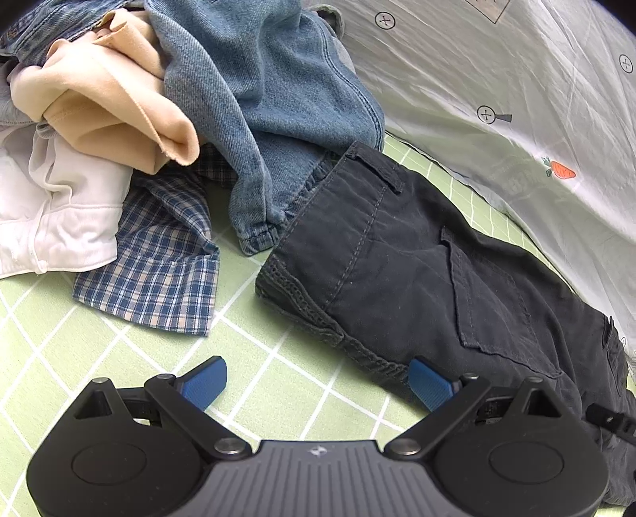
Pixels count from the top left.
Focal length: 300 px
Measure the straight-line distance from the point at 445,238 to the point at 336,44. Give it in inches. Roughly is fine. 9 inches
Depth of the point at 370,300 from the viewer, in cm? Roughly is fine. 16 centimetres
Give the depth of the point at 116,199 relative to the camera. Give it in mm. 128 millimetres
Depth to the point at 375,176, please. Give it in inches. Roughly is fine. 8 inches
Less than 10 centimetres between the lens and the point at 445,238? nope
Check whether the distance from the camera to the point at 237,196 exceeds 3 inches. yep
